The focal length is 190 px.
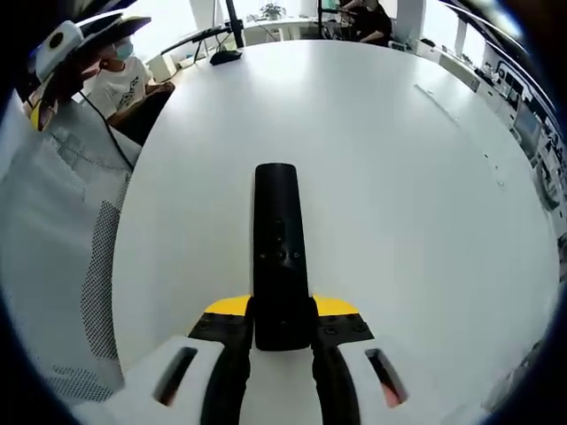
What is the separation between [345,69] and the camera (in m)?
0.30

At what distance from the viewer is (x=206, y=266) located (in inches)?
5.66

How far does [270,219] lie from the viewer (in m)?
0.13

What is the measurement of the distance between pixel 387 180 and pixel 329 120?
10.8cm

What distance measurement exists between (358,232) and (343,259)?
2.7cm

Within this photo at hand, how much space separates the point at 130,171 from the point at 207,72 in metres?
0.37

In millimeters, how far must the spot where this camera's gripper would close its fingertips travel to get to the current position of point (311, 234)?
45

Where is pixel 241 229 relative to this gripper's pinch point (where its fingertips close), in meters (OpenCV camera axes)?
(-0.045, -0.040, 0.029)

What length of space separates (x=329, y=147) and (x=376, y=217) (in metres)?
0.09

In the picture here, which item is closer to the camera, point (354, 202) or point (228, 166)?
point (354, 202)

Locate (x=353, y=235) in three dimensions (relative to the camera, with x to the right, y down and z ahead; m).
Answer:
(0.059, 0.020, 0.143)

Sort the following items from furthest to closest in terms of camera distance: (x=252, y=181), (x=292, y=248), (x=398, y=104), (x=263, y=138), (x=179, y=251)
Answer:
(x=398, y=104)
(x=263, y=138)
(x=252, y=181)
(x=179, y=251)
(x=292, y=248)

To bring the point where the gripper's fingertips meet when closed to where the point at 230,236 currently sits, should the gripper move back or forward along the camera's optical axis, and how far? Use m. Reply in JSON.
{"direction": "forward", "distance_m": 0.027}

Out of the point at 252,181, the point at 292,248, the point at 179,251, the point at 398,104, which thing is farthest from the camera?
the point at 398,104

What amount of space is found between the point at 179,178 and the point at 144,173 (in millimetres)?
77

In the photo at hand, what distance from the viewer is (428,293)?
0.11 meters

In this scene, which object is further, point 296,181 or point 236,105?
point 236,105

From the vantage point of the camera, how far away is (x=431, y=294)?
0.11 metres

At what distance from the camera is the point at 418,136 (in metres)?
0.19

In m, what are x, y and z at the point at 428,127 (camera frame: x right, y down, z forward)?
(0.231, -0.134, 0.202)

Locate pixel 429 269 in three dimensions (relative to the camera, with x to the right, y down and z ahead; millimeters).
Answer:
(129, 50, 119)

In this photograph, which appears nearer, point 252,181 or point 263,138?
point 252,181

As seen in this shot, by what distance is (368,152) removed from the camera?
182 millimetres

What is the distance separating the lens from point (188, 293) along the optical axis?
0.440ft

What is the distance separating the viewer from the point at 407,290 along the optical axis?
0.380 ft

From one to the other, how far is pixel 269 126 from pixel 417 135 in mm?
206

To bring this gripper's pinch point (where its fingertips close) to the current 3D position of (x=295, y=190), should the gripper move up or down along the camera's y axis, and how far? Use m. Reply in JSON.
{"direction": "up", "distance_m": 0.072}
